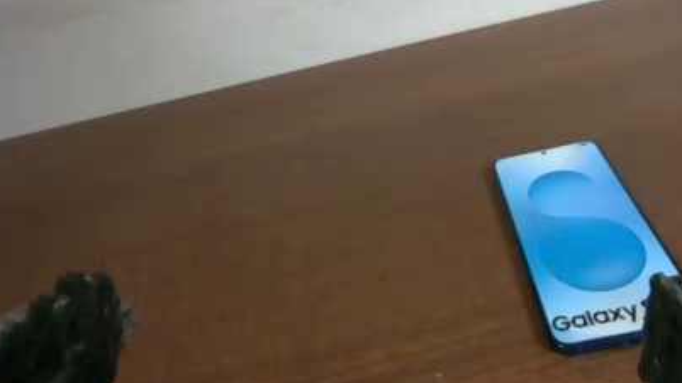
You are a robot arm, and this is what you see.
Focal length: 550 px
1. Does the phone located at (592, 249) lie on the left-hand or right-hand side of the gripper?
Right.
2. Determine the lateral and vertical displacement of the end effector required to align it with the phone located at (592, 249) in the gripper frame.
4.4 inches to the right; 5.2 inches down.
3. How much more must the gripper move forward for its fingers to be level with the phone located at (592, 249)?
6.8 inches.
